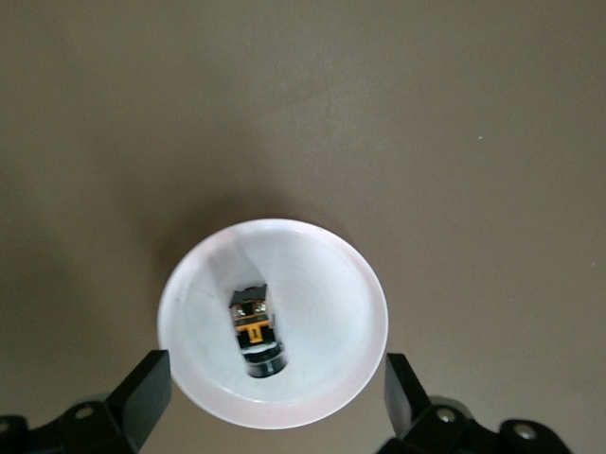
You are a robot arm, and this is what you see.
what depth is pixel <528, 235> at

30.8 cm

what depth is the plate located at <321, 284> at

30.3 cm

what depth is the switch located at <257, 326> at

27.7 cm

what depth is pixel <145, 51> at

26.1 cm

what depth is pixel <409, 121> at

28.2 cm

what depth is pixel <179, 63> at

26.4 cm

